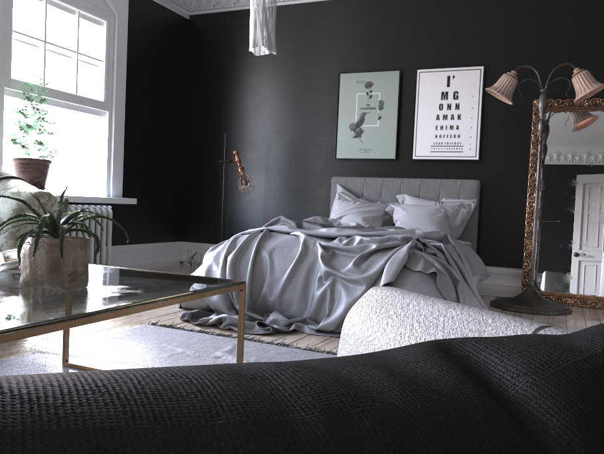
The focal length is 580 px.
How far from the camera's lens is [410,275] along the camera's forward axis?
4.10m

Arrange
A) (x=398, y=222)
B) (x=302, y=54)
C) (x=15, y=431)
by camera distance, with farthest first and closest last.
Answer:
(x=302, y=54), (x=398, y=222), (x=15, y=431)

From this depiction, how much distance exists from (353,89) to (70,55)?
128 inches

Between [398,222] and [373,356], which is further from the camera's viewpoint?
[398,222]

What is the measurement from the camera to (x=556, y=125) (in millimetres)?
6184

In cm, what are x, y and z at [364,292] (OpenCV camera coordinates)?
(45, 47, 411)

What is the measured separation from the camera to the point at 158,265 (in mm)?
7769

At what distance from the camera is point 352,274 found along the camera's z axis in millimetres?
4236

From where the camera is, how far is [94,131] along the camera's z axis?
6.90 meters

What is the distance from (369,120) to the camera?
7.04 m

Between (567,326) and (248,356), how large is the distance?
2.93 metres

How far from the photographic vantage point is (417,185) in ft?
22.0

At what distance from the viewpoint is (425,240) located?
4323 millimetres

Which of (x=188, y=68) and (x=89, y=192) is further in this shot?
(x=188, y=68)

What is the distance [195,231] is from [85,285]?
19.7 feet

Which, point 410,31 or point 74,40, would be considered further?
point 410,31

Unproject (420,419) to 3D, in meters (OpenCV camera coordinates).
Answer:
(0.07, 0.11, 0.32)

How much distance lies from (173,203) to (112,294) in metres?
6.10

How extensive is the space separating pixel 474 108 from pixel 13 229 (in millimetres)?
4907

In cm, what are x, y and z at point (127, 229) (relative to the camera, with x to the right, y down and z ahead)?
(-219, 3, 725)

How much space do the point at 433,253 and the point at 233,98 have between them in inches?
178

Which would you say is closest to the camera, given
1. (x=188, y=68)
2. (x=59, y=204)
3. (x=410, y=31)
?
(x=59, y=204)

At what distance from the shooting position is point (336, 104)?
727 cm
